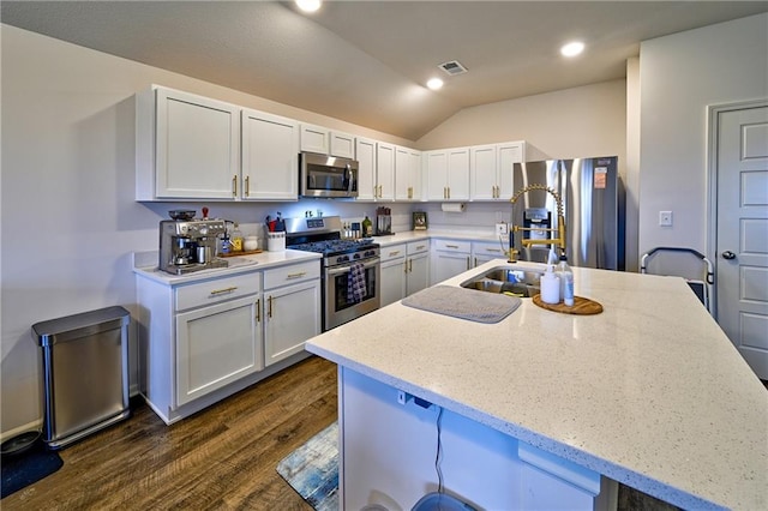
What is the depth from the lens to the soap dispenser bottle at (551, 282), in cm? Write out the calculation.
Edge pixels: (550, 266), (550, 304)
True size parallel to the image plane: about 17.0 cm
Size in pixels = 304 - 266 = 38 px
Focal length: about 350 px
Depth = focal length * true size / size in pixels = 350 * 17.0 / 38 = 156.6 cm
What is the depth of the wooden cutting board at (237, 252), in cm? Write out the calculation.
Edge pixels: (218, 254), (262, 251)
True size parallel to the image plane: about 37.5 cm
Size in pixels = sqrt((262 - 218)^2 + (254 - 251)^2) = 44 px
Depth = focal length * true size / size in pixels = 350 * 37.5 / 44 = 298.3 cm
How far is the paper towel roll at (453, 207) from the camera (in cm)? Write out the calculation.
Edge pixels: (440, 207), (465, 207)
True size parallel to the image plane: about 33.6 cm
Size in pixels = 465 - 440 = 25 px
Depth = focal length * true size / size in pixels = 350 * 33.6 / 25 = 470.4 cm
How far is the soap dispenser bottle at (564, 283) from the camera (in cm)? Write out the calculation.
Edge pixels: (562, 254), (569, 306)
True size parallel to the image plane: about 22.7 cm
Size in pixels = sqrt((569 - 562)^2 + (306 - 254)^2) = 52 px
Depth = focal length * true size / size in pixels = 350 * 22.7 / 52 = 152.8 cm
